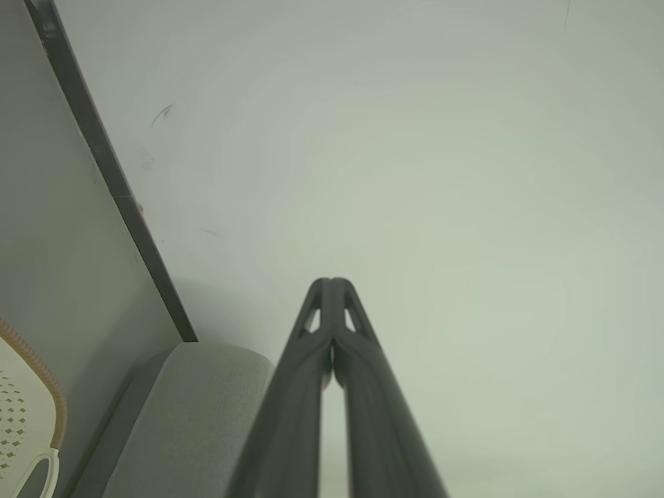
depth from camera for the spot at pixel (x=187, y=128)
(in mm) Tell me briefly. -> Close to 451 mm.
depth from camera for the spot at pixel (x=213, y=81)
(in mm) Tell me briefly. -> Close to 419 mm.
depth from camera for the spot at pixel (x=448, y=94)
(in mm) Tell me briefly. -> Close to 390 mm.
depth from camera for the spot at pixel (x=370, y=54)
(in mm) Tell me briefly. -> Close to 382 mm.
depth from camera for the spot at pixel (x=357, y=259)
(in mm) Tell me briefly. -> Close to 508 mm.
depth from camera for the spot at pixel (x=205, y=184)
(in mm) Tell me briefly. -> Close to 486 mm.
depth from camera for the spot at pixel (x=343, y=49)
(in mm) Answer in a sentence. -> The depth is 384 mm.
